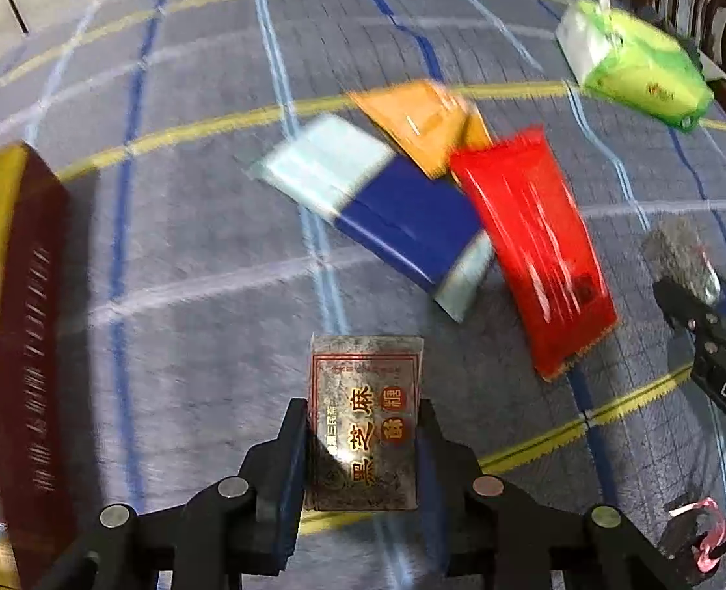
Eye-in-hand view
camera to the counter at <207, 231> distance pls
Roughly 18.8 centimetres from the viewpoint.

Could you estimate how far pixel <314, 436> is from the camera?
It's about 10.3 centimetres away.

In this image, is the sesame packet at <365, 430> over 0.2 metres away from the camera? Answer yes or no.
No.

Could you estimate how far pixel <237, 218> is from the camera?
That's 19.2 centimetres.

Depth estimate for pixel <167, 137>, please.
Close to 21.3 centimetres.

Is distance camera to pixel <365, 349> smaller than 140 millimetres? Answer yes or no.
Yes.

